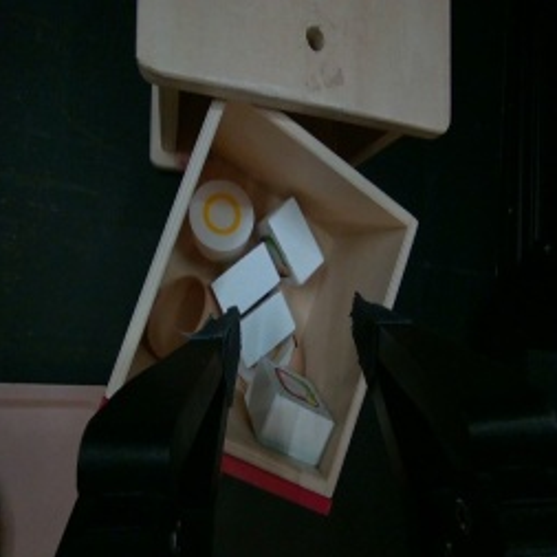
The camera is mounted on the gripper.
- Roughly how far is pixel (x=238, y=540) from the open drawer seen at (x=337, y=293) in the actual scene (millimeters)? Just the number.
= 150
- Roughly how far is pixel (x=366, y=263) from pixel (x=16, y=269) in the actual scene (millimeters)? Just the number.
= 208
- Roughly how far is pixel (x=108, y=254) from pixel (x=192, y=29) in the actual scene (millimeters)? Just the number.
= 127
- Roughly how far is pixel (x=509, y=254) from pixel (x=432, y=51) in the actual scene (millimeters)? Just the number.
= 196
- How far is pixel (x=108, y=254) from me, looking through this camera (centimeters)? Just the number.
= 21.8
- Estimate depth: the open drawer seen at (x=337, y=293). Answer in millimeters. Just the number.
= 222
